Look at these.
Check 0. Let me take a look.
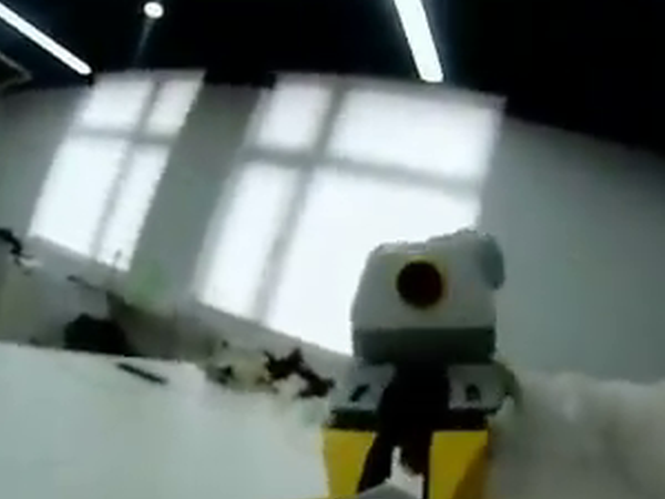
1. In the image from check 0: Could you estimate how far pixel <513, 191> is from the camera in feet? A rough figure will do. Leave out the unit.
8
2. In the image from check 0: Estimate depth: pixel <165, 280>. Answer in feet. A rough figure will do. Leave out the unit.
10
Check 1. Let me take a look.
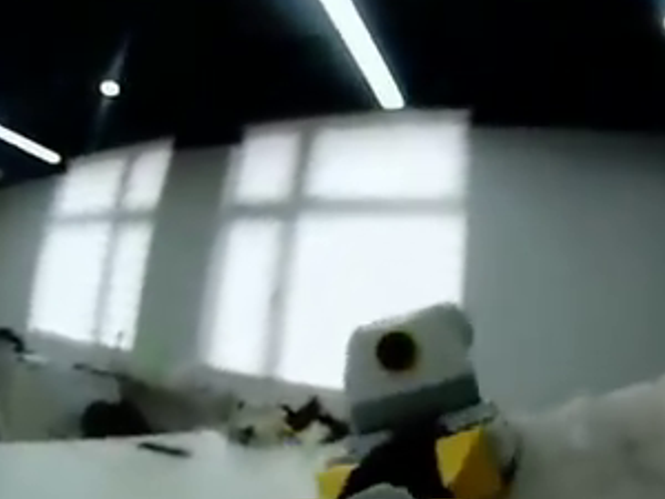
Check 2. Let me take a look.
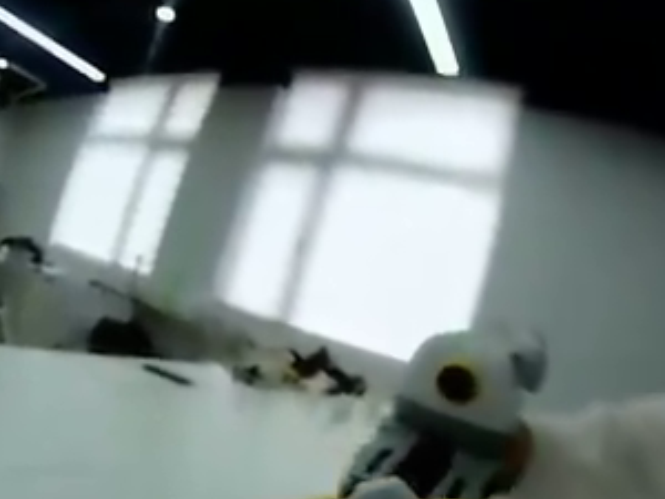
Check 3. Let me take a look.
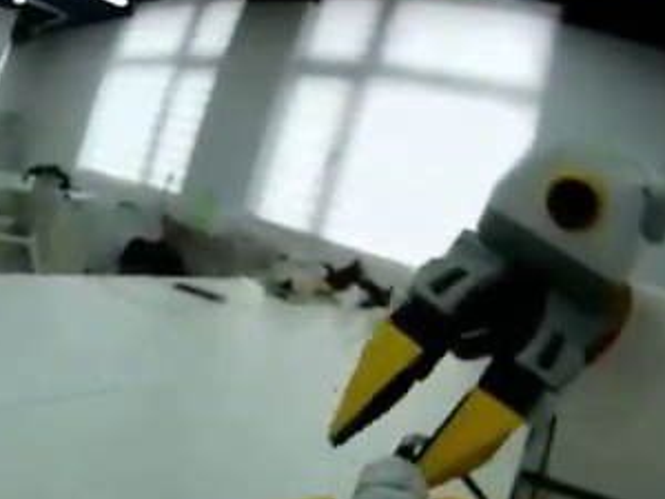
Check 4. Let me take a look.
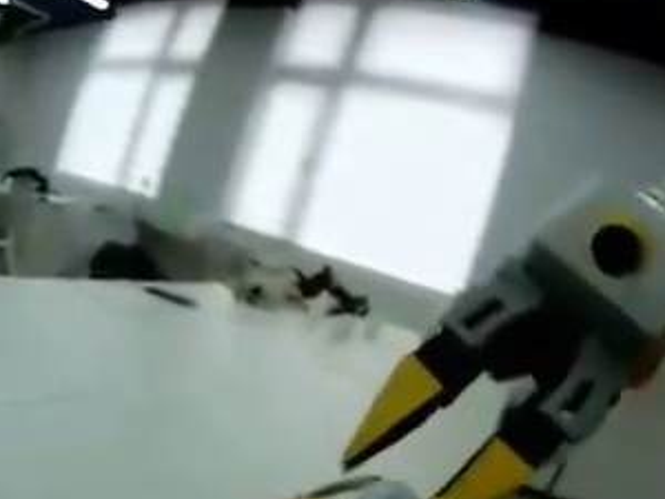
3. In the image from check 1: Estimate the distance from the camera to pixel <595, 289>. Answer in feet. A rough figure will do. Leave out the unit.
7
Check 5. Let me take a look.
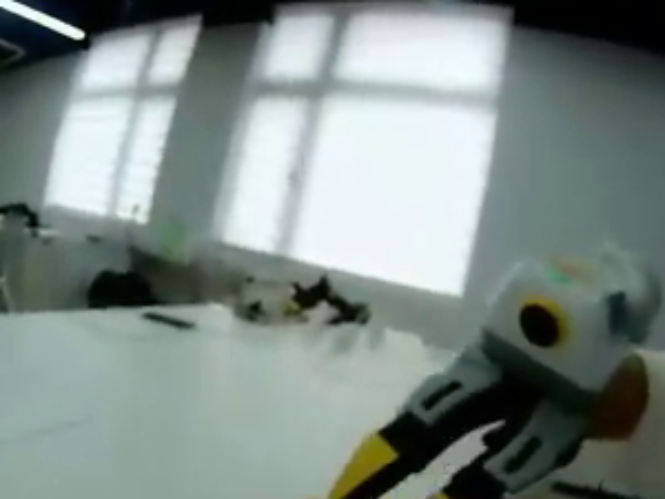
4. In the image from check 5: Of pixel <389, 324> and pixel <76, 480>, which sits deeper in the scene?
pixel <389, 324>
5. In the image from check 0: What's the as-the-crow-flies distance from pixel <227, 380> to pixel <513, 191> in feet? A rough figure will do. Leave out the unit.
6
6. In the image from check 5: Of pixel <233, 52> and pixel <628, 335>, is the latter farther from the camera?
no
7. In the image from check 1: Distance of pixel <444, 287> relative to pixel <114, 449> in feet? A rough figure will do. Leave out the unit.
6
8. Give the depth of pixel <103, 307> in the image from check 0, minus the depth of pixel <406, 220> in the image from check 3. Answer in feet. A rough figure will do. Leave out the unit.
-2
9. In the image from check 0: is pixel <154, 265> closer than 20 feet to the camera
yes
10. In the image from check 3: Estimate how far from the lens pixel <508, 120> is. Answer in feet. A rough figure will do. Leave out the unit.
8
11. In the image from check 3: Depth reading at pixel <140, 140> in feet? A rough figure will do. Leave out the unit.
11
